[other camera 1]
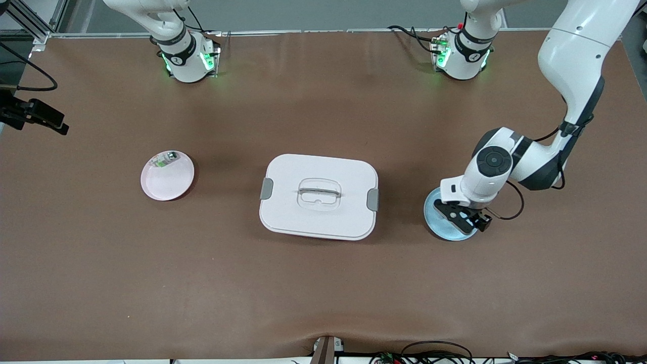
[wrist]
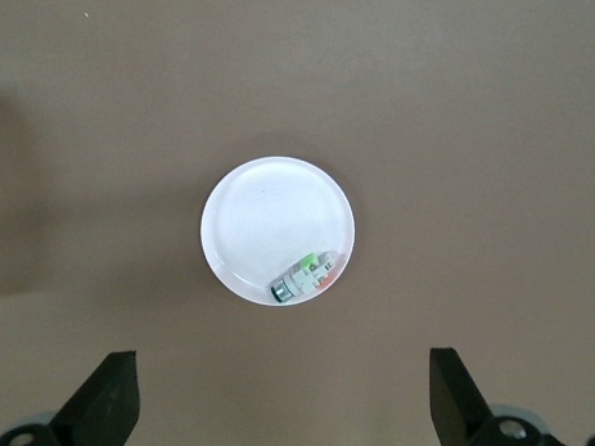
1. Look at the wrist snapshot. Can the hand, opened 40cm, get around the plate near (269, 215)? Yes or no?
Yes.
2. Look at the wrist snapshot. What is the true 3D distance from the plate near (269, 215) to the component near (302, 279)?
Around 9cm.
